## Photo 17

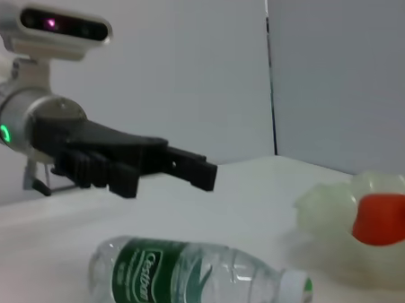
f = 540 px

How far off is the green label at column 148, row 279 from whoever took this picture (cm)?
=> 41.6 centimeters, roughly.
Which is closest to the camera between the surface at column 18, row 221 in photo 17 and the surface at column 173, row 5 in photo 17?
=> The surface at column 18, row 221 in photo 17, by the look of it.
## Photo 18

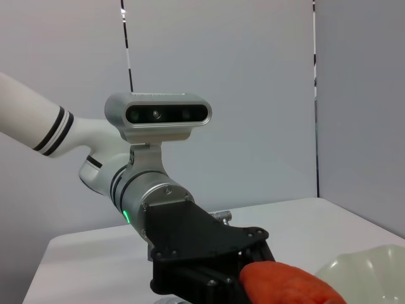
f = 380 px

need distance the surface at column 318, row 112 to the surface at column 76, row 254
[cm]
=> I'd say 58.5 centimeters.
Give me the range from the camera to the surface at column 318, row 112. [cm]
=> Looks like 87.0 centimeters.
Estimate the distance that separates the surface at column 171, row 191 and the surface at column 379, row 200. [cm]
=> That's roughly 51.8 centimeters.
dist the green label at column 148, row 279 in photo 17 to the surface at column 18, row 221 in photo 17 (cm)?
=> 39.0 centimeters
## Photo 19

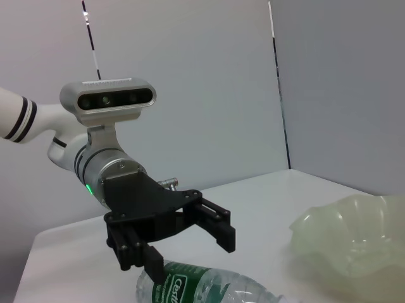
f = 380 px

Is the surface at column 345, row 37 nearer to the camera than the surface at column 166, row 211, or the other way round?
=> It's the surface at column 166, row 211.
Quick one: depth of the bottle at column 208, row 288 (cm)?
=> 37.3 centimeters, roughly.
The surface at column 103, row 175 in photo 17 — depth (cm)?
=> Approximately 36.0 centimeters.
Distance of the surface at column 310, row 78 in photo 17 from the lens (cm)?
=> 88.3 centimeters or so.
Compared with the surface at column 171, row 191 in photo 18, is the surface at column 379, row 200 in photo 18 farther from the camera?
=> yes
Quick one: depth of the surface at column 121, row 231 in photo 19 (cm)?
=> Around 27.9 centimeters.
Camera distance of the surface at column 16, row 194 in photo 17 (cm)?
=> That's 86.7 centimeters.
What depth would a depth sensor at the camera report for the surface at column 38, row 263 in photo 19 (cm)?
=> The surface at column 38, row 263 in photo 19 sits about 63.6 centimeters away.
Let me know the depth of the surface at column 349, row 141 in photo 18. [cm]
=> The depth is 77.2 centimeters.
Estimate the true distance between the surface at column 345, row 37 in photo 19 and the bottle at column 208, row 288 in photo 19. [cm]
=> They're about 51.4 centimeters apart.
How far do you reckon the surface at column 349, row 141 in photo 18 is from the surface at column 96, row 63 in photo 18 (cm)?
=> They're about 53.1 centimeters apart.
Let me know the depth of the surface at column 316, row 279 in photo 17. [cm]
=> Roughly 47.9 centimeters from the viewpoint.
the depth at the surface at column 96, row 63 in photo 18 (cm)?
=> Roughly 77.7 centimeters.
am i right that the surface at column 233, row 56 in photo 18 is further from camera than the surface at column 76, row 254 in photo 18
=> yes
